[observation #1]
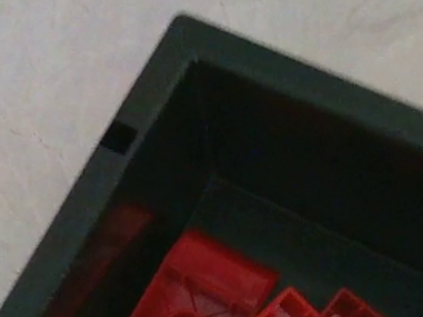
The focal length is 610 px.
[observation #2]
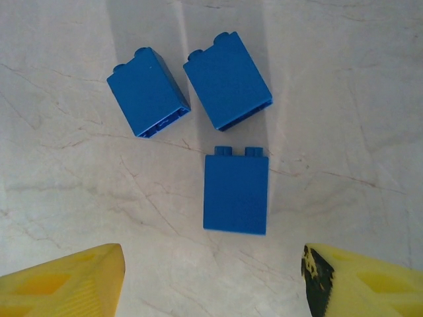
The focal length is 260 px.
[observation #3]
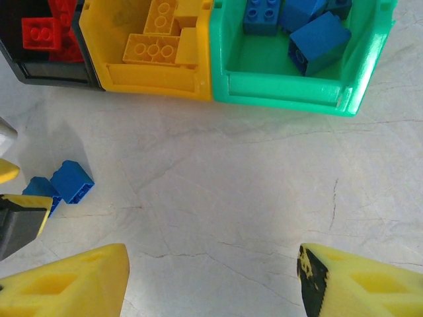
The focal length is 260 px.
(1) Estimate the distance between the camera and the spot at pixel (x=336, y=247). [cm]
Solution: 21.9
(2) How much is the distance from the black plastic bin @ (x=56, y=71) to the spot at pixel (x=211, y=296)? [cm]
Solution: 28.5
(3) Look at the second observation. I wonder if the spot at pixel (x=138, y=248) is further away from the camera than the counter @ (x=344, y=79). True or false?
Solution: true
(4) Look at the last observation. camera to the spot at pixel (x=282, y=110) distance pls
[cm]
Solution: 25.0
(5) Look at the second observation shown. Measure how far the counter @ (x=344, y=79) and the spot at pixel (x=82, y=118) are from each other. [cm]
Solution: 15.5
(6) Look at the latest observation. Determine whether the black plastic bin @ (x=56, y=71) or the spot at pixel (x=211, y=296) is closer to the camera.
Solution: spot at pixel (x=211, y=296)
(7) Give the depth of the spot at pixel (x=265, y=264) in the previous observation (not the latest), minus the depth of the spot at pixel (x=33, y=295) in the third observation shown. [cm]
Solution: 8.0
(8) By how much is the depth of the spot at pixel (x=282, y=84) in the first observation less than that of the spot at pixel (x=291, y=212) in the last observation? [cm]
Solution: 9.2
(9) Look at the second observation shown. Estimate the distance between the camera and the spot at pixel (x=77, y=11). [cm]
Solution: 16.7
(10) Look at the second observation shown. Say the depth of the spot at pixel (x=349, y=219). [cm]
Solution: 12.8
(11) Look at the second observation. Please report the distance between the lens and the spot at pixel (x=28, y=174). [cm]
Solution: 18.1
